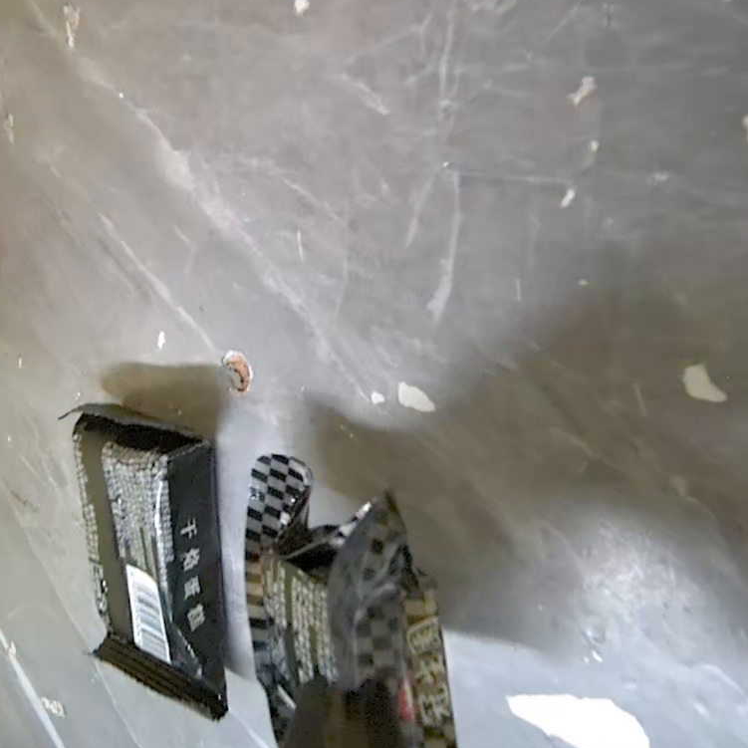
What is the longest dimension of the black packet near (147, 480)?
[A] 75 millimeters
[B] 44 millimeters
Answer: A
